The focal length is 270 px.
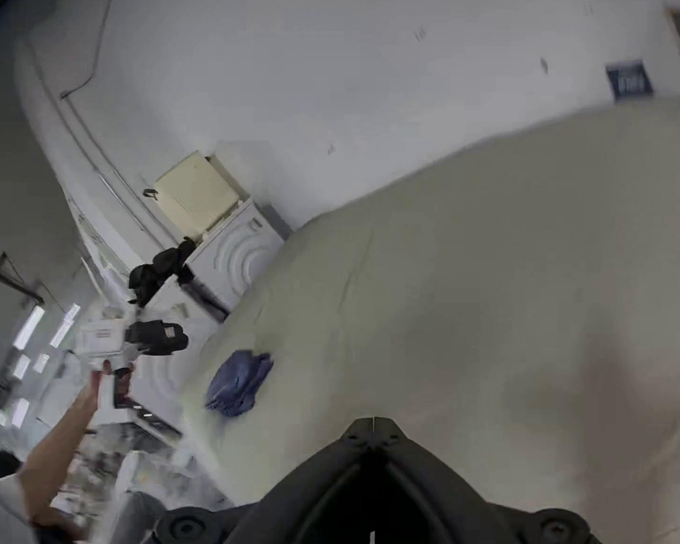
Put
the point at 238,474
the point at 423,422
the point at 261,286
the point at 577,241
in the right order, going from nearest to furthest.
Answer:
the point at 423,422, the point at 577,241, the point at 238,474, the point at 261,286

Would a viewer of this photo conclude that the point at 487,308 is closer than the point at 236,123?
Yes

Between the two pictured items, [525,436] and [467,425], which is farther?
[467,425]

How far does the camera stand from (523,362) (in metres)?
0.245

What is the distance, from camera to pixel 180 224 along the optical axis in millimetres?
1445

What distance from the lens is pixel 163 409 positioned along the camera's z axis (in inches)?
42.68

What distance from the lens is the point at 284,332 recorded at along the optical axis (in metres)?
0.679

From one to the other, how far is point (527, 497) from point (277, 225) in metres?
1.749

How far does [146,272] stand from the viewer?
1106mm

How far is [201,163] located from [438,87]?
1.385 metres

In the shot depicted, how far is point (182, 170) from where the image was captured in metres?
1.389

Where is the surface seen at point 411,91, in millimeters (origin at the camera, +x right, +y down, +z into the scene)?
(244, -693, 853)

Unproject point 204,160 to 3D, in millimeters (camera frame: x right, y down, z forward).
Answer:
(-864, -714, 1496)

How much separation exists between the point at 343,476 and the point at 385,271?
0.562 m

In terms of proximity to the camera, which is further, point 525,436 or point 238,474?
point 238,474

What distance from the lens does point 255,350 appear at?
69.9cm

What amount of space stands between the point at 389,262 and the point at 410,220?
206 mm

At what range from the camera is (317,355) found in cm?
50.4

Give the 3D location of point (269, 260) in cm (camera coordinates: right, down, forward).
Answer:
(-41.8, -7.1, 155.8)

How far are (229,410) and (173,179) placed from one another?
138.5cm

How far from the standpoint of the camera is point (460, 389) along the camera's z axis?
27.2 cm

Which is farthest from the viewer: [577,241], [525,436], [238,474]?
[238,474]

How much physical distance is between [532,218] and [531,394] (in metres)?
0.370
